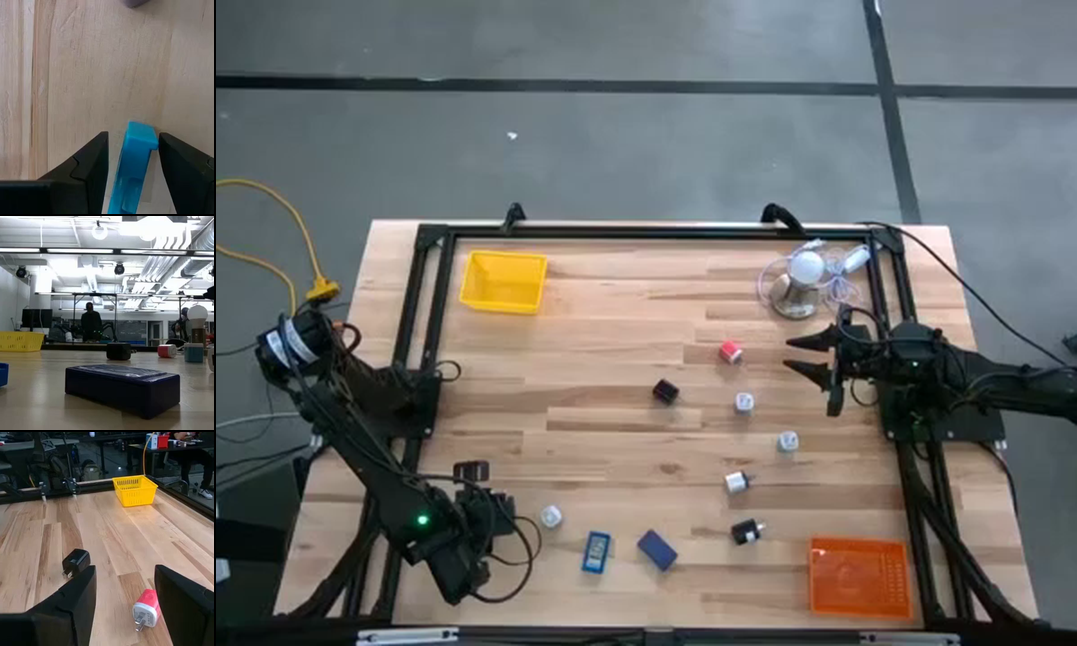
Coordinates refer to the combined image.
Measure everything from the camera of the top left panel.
Q: The gripper tips — how far from the teal stick @ column 132, row 160?
A: The gap is 1.9 cm.
